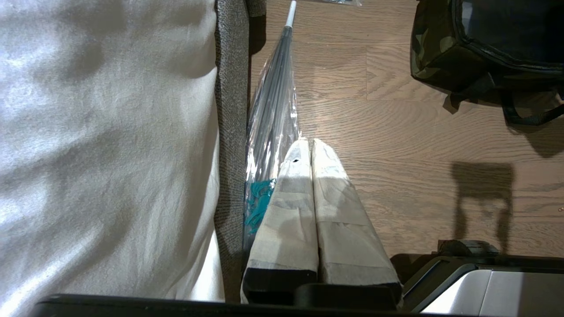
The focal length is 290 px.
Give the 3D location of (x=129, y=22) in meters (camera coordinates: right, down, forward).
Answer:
(-0.082, -0.075, 0.152)

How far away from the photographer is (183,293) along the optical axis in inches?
9.45

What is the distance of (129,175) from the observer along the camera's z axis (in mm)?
147

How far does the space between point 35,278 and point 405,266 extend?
25.00 inches

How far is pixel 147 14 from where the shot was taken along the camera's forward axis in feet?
0.545

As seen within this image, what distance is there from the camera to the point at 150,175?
16.4 centimetres

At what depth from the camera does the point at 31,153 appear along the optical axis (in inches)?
3.90

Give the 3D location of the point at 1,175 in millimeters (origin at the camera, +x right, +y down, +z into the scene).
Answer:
(-90, 4, 91)

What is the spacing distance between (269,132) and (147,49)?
17.13 inches

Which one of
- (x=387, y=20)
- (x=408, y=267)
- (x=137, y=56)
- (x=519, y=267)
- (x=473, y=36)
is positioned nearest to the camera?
(x=137, y=56)

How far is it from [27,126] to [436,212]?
2.204 feet

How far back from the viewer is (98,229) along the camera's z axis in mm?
126

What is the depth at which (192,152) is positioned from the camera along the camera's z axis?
0.208m

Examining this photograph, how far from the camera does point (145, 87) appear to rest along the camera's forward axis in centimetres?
16.5

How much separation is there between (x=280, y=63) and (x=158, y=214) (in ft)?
1.744

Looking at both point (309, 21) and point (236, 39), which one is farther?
point (309, 21)

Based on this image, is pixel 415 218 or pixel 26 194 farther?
pixel 415 218

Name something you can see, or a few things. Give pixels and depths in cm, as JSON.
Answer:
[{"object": "camouflage bag", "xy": [444, 57], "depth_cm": 54.6}]
